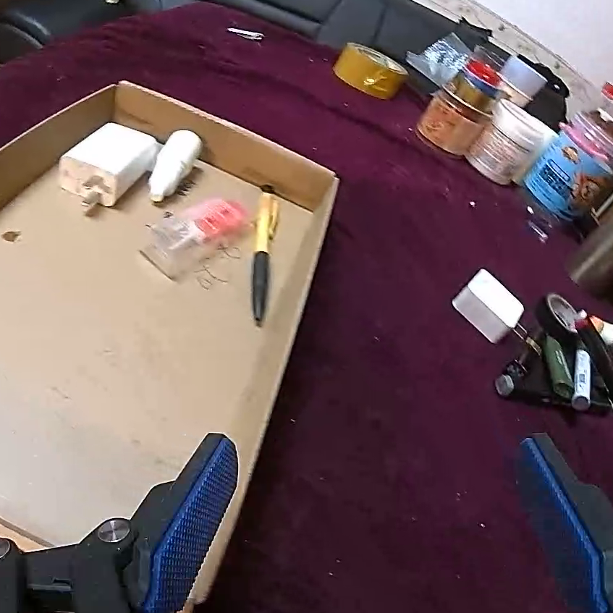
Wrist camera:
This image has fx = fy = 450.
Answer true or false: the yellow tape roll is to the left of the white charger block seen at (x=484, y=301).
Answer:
true
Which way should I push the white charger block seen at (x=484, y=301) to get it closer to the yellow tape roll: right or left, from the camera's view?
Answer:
left
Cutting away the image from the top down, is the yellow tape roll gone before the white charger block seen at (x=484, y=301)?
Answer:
yes
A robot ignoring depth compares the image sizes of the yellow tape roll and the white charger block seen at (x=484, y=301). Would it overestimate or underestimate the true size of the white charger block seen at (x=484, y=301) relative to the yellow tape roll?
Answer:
overestimate
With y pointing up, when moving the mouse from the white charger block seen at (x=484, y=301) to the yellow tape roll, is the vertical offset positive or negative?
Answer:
positive
